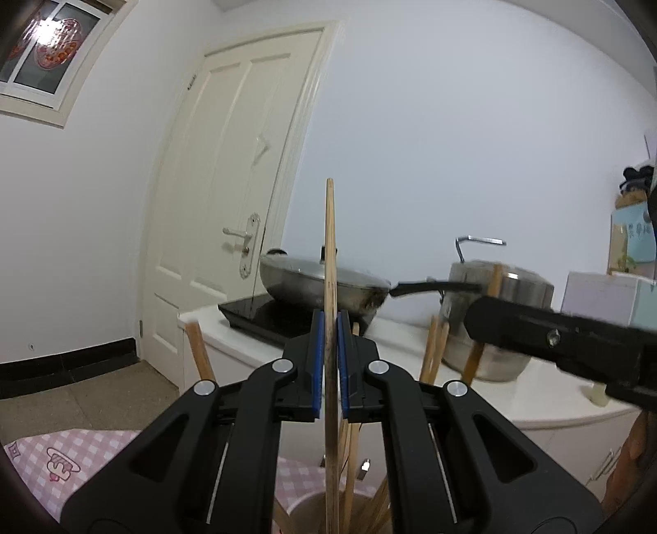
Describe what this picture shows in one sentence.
A black gripper holds a thin wooden stick upright in a white-walled kitchen, with cookware on a counter and a closed door behind it.

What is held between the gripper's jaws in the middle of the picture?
A thin wooden stick

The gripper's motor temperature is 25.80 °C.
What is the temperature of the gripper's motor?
The gripper's motor temperature is 25.80 °C.

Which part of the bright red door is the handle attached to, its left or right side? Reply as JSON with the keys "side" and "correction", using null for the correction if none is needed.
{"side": "right", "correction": "The door is white or cream, not bright red."}

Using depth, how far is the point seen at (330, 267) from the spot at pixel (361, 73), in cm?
103 cm.

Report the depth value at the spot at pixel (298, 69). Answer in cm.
92 cm.

